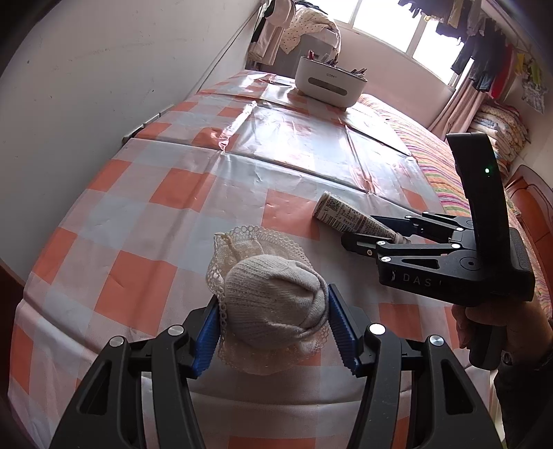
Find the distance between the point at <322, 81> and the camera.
around 48 cm
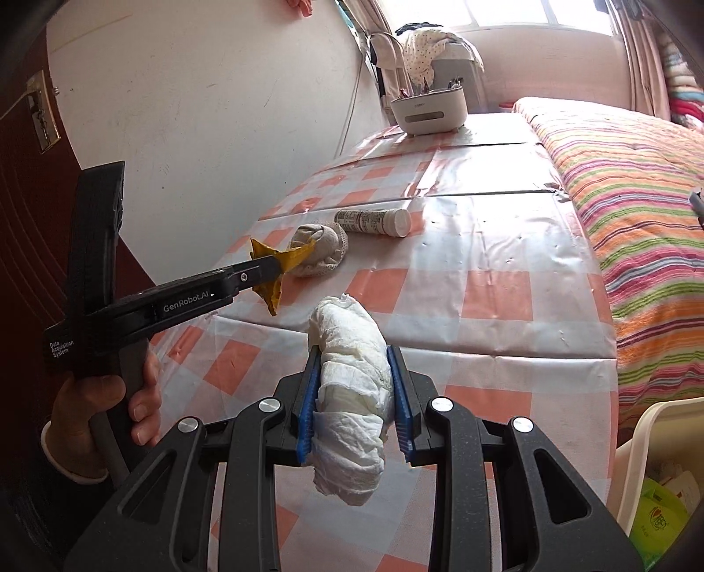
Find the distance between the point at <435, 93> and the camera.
around 53 cm
